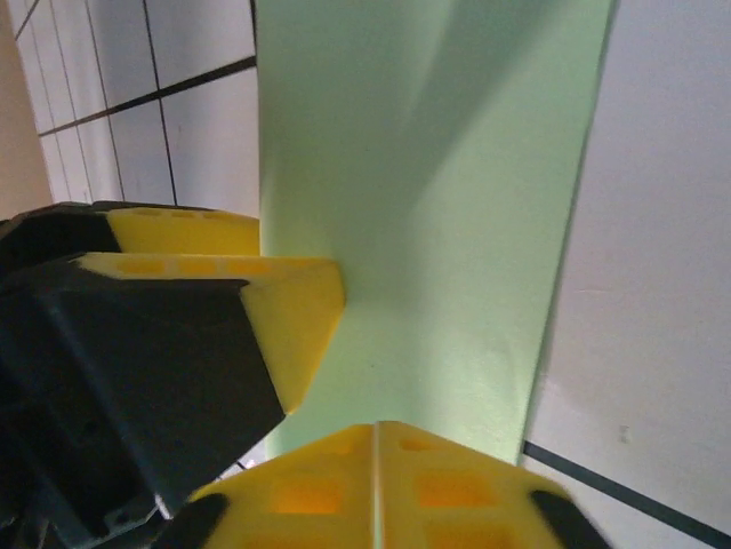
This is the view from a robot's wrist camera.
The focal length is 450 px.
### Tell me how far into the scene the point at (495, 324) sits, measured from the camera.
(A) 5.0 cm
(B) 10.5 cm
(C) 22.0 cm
B

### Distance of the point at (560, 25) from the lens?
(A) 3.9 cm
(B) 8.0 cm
B

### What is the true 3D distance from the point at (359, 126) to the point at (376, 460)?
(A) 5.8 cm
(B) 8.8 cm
B

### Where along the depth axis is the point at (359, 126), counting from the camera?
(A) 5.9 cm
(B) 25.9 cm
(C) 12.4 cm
C

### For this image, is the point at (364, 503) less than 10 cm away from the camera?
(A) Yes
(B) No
A

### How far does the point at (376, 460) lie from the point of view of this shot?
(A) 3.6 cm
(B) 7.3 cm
B

